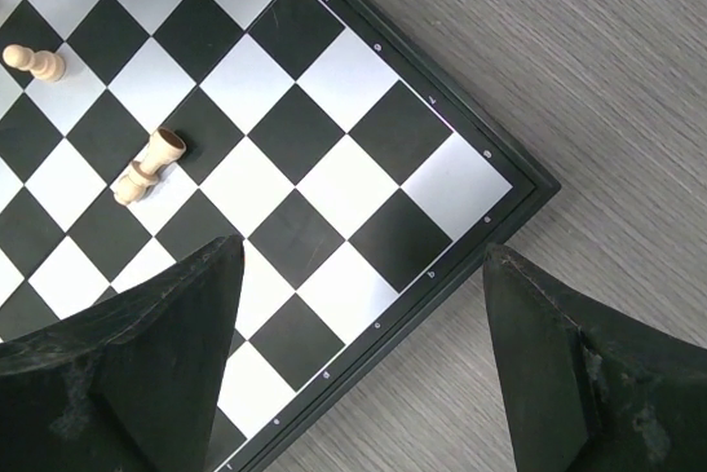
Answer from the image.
**Question:** Would shoving the toppled pawn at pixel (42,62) leftward bring it closer to the middle of the picture?
**Answer:** no

**Question:** Reading the image from its top edge downward, does the dozen pale beige wooden chessmen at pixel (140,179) come before the toppled pawn?
**Answer:** no

**Question:** To get the toppled pawn more centred, should the arm rotate the camera a bit right?
**Answer:** no

